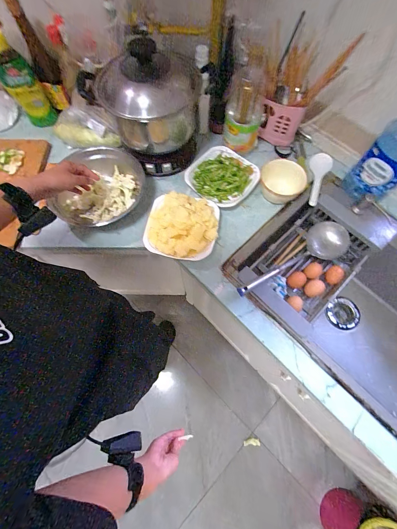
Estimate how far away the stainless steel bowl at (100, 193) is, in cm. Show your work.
Opposite edges: (47, 200), (140, 200)
True size: about 25.1 cm
Apparent size = 140 - 47 = 93 px
Focal length: about 230 px
Distance = focal length * true size / apparent size = 230 * 25.1 / 93 = 62.1 cm
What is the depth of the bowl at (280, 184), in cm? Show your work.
Opposite edges: (259, 180), (307, 180)
True size: about 13.1 cm
Apparent size = 307 - 259 = 48 px
Distance = focal length * true size / apparent size = 230 * 13.1 / 48 = 62.8 cm
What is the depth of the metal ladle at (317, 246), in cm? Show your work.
Opposite edges: (237, 288), (350, 244)
True size: about 32.5 cm
Apparent size = sqrt((350 - 237)^2 + (288 - 244)^2) = 121 px
Distance = focal length * true size / apparent size = 230 * 32.5 / 121 = 61.8 cm
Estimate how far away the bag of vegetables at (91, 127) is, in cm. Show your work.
Opposite edges: (53, 129), (114, 126)
True size: about 18.0 cm
Apparent size = sqrt((114 - 53)^2 + (129 - 126)^2) = 61 px
Distance = focal length * true size / apparent size = 230 * 18.0 / 61 = 67.9 cm
